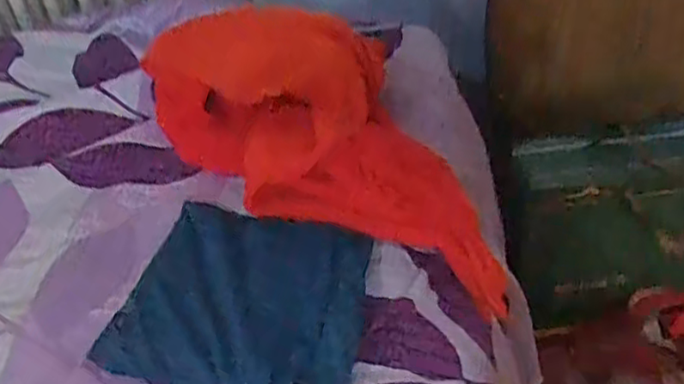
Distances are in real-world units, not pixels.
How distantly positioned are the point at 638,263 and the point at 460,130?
292 mm

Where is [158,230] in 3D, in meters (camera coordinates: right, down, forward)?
(-0.163, 0.034, 0.615)

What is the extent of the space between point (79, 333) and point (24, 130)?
29.2 centimetres

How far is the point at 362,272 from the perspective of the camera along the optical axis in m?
0.542

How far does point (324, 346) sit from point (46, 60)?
578mm

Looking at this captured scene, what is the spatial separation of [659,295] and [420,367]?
0.548 metres

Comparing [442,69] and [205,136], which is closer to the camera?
[205,136]

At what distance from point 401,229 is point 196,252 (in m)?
0.169

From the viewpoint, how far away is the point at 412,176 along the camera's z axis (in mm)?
595

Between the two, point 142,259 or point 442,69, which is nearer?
point 142,259

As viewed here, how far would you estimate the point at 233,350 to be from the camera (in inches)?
19.54

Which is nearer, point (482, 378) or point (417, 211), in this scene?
point (482, 378)

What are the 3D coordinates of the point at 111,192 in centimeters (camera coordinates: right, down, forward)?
(-22.0, 0.0, 66.2)

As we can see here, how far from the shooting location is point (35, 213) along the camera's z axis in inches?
25.92

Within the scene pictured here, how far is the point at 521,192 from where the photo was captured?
0.837 meters

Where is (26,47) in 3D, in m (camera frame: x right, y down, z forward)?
(-0.396, -0.181, 0.876)

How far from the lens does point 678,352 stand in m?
0.920

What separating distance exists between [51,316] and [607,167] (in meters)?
0.635

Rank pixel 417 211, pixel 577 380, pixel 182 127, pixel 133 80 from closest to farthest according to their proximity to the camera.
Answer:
pixel 417 211
pixel 182 127
pixel 133 80
pixel 577 380

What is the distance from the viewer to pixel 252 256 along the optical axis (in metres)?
0.550

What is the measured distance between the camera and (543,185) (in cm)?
82.6

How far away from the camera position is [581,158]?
32.86 inches

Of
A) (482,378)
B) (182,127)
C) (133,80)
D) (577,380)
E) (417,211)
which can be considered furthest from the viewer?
(577,380)
